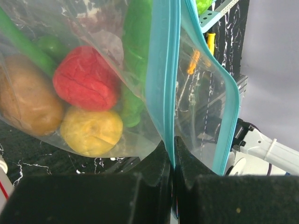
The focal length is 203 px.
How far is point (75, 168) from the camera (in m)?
0.341
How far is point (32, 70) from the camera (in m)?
0.212
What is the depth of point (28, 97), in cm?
20.6
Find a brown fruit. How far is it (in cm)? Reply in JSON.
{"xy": [24, 100], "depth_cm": 20.5}
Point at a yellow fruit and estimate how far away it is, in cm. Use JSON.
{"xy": [91, 132], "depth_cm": 22.7}
